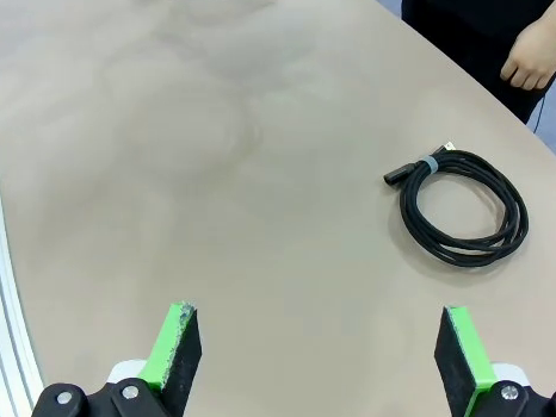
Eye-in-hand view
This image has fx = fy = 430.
depth at point (364, 281) - 14.9 inches
relative depth point (323, 262) wrt point (272, 385) - 2.2 inches
distance from camera to point (150, 135) - 18.8 inches
point (476, 285) depth from viewpoint - 14.6 inches
depth to point (69, 101) - 20.3 inches
depth of point (161, 4) - 24.7 inches
